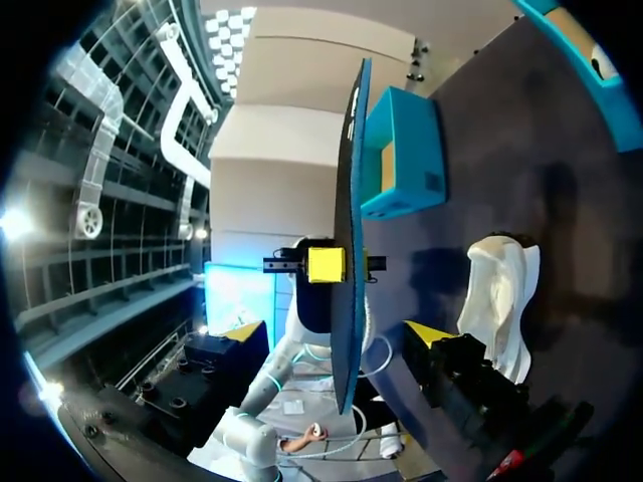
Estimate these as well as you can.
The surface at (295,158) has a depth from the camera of 159.7 cm.
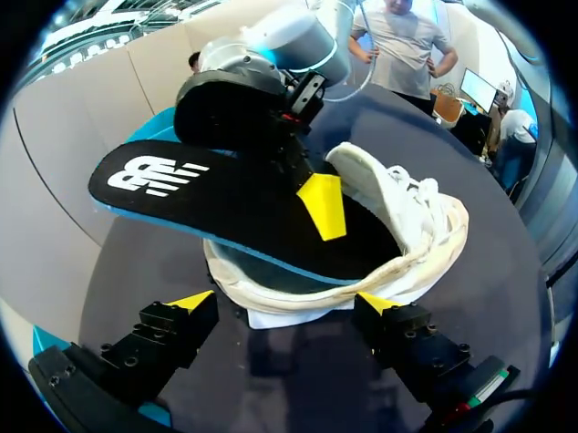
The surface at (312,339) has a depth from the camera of 16.3 cm.
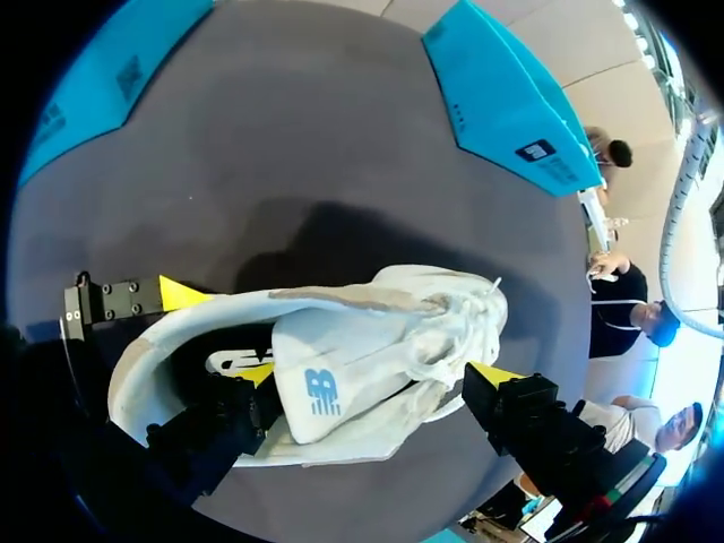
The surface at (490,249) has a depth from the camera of 28.1 cm.
